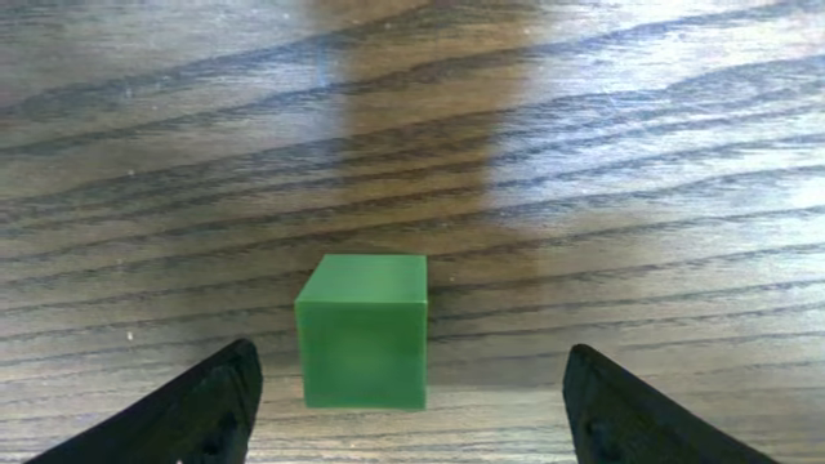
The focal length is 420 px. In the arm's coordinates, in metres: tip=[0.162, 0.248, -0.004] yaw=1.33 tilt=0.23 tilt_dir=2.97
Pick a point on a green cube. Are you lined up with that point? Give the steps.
Green cube: at (362, 330)
Going straight down, the gripper lands at: (411, 365)
Gap right in the picture: about -0.010 m
Gap up in the picture: about 0.015 m
Picture right, in the arm's axes = (cos(yaw), sin(yaw)) = (cos(1.33), sin(1.33)) = (0.238, 0.971)
Picture up, in the arm's axes = (-sin(yaw), cos(yaw)) = (-0.971, 0.238)
Move = gap right * picture right + gap up * picture up = -0.010 * (0.238, 0.971) + 0.015 * (-0.971, 0.238) = (-0.017, -0.006) m
New position = tip + move = (0.162, 0.248) + (-0.017, -0.006) = (0.145, 0.242) m
Distance to move = sqrt((-0.017)^2 + (-0.006)^2) = 0.018 m
Lined up (within 0.02 m)? 0.018 < 0.02, so yes
